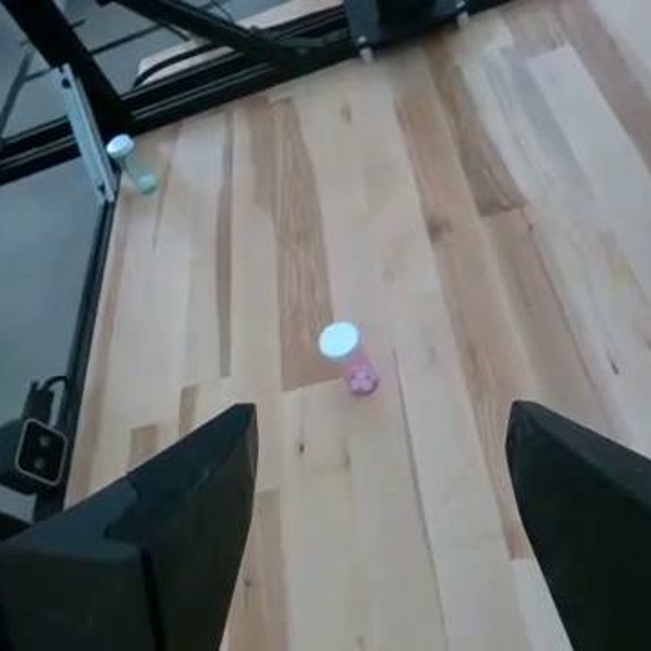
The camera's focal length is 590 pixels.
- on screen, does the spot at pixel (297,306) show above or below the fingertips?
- Above.
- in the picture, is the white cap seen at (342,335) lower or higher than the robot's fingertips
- Higher.
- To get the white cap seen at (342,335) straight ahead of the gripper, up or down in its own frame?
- Down.
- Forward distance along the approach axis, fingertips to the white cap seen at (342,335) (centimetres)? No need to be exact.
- Approx. 26 centimetres.
